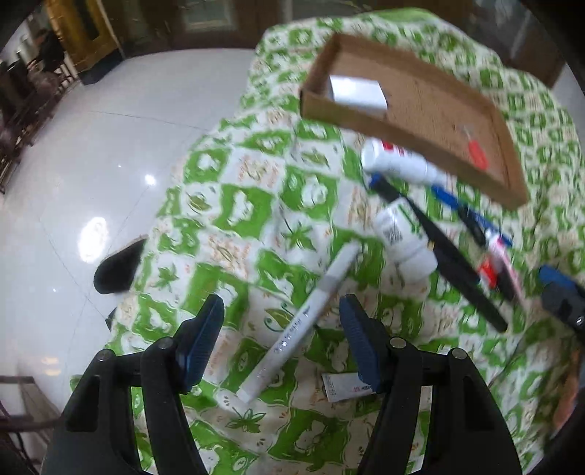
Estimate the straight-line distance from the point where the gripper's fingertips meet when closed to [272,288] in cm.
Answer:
1.7

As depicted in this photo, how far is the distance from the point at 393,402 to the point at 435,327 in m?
0.14

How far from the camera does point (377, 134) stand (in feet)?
0.60

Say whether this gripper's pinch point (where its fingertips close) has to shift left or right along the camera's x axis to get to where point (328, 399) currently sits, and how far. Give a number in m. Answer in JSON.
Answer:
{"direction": "right", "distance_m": 0.029}

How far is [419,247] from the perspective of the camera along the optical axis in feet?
0.45

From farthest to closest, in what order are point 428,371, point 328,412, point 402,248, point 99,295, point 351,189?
point 99,295
point 351,189
point 402,248
point 328,412
point 428,371

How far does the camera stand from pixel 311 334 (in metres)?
0.14

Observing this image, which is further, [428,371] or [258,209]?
[258,209]

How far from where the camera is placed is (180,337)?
7.5 centimetres

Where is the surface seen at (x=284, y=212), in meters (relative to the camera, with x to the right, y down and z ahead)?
(0.002, -0.020, 0.160)

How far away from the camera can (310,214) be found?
0.16 meters

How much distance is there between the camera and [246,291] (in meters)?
0.15

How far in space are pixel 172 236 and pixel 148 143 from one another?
0.90 meters

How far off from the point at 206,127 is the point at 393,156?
84.3cm

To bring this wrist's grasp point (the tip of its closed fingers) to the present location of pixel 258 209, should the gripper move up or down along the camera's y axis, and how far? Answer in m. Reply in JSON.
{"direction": "up", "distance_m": 0.056}

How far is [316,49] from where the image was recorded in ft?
0.87

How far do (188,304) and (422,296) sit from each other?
0.18 metres

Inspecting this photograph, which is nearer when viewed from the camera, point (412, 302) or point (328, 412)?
point (328, 412)

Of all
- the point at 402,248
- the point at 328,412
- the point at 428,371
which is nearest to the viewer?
the point at 428,371

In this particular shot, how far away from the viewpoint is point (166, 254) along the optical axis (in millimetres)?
164

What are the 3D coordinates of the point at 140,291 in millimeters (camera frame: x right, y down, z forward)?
(-118, 43, 158)

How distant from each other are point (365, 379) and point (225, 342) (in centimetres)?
9.1

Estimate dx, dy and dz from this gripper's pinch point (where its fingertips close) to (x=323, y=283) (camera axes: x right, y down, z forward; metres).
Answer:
(0.027, -0.006, 0.016)

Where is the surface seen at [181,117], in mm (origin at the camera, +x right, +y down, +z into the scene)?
(-451, -552, 827)

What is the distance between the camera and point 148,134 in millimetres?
812

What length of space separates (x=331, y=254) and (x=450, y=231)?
12.7 centimetres

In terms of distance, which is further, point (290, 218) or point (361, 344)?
point (290, 218)
